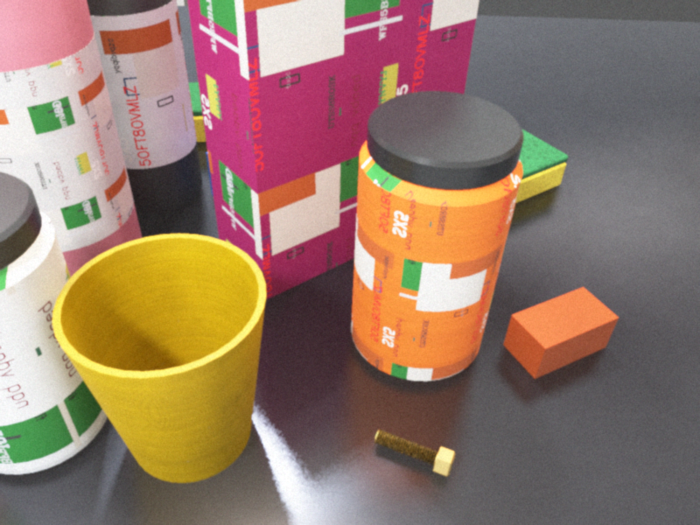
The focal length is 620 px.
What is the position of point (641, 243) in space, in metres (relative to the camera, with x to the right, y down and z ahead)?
(0.222, -0.014, 0.474)

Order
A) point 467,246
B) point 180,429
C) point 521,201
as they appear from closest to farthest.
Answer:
point 180,429 → point 467,246 → point 521,201

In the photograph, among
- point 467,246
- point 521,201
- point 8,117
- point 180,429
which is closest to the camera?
point 180,429

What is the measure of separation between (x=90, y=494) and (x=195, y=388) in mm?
104

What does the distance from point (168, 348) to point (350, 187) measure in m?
0.153

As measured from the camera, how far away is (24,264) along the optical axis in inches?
9.89

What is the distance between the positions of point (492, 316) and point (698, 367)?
126 mm

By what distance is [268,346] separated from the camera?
0.383m

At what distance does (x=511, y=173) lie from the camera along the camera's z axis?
11.60 inches

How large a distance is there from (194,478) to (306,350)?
0.103 metres

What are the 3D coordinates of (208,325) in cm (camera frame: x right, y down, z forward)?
(-7.5, 3.4, 33.2)

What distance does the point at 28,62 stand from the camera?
1.024 feet

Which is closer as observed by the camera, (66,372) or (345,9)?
(66,372)

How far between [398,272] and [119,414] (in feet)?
0.472

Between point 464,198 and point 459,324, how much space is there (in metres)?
0.082

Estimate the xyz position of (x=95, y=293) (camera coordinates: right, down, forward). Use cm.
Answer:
(-11.9, 1.5, 29.2)

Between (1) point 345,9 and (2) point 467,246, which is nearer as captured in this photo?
(2) point 467,246

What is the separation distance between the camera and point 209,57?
340mm

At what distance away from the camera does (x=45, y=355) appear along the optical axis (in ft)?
0.899

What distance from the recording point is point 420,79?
39.2 centimetres

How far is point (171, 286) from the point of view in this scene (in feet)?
1.045

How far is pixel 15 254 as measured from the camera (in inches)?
9.66

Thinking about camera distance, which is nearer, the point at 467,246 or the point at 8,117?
the point at 467,246
